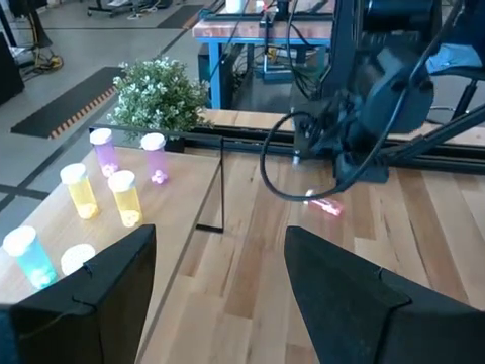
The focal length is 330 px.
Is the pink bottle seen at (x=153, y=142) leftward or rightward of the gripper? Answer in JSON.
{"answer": "left"}

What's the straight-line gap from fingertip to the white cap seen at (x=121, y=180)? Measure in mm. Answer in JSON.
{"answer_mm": 233}

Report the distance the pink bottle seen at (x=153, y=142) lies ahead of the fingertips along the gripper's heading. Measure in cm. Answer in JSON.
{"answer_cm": 27.7}

